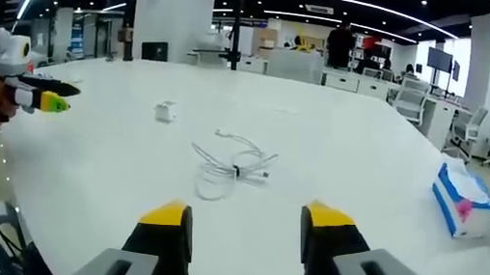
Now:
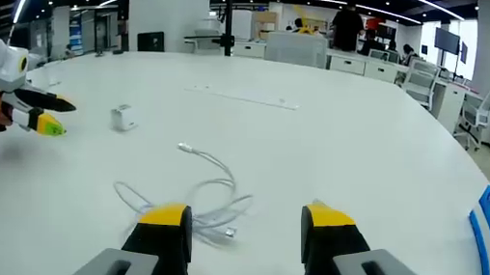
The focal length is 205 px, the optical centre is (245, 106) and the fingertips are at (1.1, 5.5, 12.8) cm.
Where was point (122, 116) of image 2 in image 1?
[165, 109]
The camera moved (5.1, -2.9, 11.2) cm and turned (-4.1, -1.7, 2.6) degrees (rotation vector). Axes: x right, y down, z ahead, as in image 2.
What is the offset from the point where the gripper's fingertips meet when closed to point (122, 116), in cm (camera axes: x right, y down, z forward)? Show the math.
In image 1: (165, 109)
Lens distortion: too large to triangulate
Depth ≈ 28.0 cm
Right of the camera ≈ -19.5 cm
Down from the camera ≈ 1.6 cm
Offset = (right, down, depth) − fingertips = (-19.5, 1.6, 28.0) − (1.1, 5.5, 12.8) = (-20.6, -3.9, 15.2) cm
Would closing now pinch that exact spot? no
